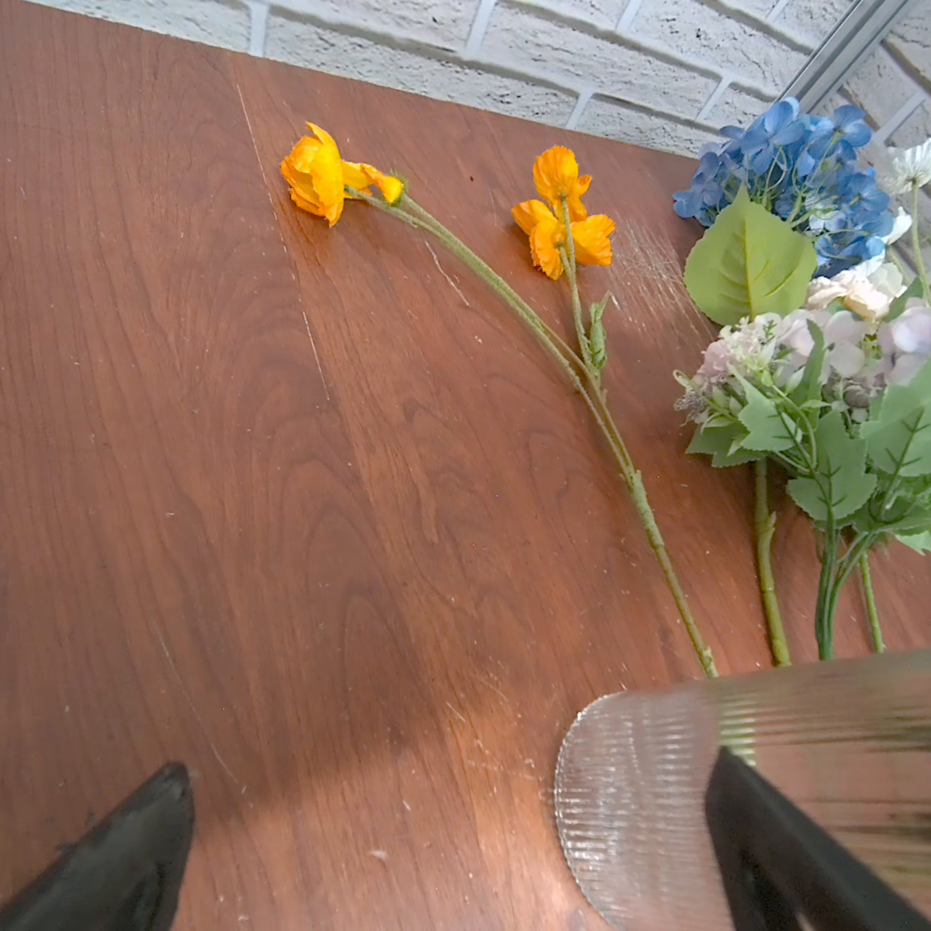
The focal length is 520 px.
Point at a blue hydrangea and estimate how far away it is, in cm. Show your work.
Position in the image: (794, 160)
Edges: (719, 140), (893, 214)
Size in pixels = sqrt((893 - 719)^2 + (214 - 140)^2) = 189 px
Physical size: about 16.2 cm
Distance = focal length * physical size / size in pixels = 520 * 16.2 / 189 = 44.6 cm
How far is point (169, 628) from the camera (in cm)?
19.0
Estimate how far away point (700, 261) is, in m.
0.45
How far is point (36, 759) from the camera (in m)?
0.16
